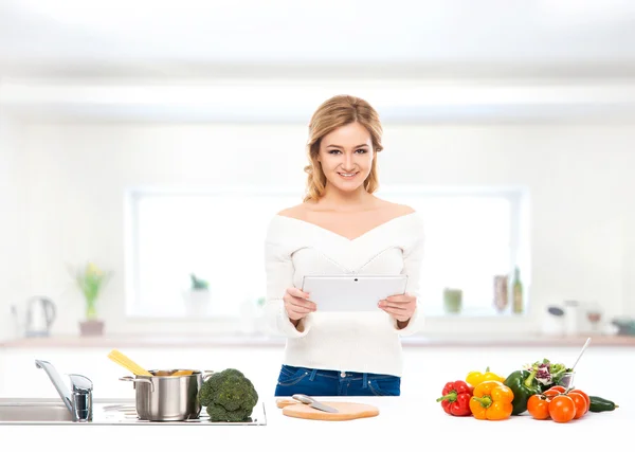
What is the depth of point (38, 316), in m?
5.375
